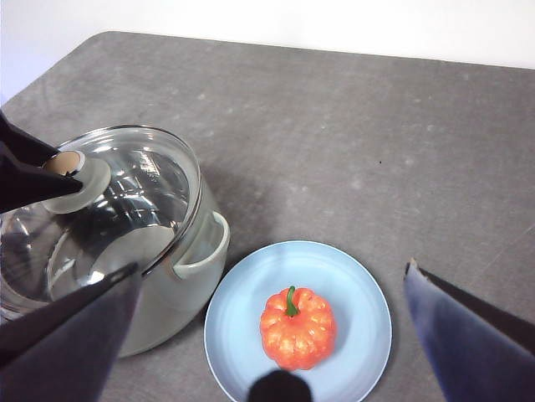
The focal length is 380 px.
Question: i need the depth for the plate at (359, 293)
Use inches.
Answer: 17.0 in.

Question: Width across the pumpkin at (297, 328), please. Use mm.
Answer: 75 mm.

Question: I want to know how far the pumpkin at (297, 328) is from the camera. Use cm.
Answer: 36.5 cm.

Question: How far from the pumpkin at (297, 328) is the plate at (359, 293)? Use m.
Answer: 0.102 m.

